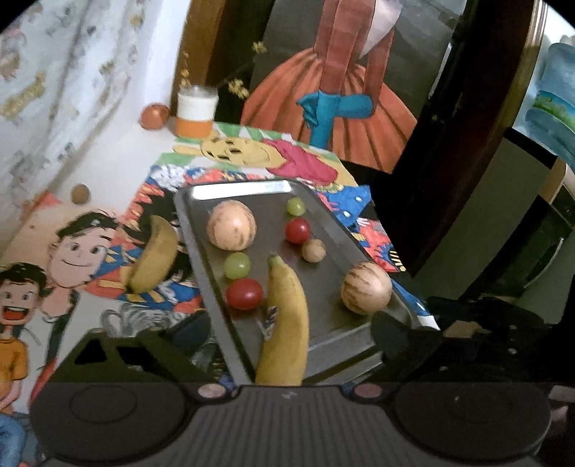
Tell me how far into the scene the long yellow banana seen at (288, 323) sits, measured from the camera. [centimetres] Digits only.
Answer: 20.5
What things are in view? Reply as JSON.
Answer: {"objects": ["grey tray", "yellow banana", "red fruits", "green fruits", "round brownish produce", "yellow elongated item", "cartoon-print tablecloth", "orange and white cup-like object", "black gripper"]}
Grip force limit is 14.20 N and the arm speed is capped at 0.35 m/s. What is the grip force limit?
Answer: 14.20 N
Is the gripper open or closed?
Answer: It is open
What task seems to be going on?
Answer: The gripper seems to be sorting or moving produce to or from a tray.
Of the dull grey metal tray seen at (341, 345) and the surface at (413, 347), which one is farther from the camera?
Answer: dull grey metal tray seen at (341, 345)
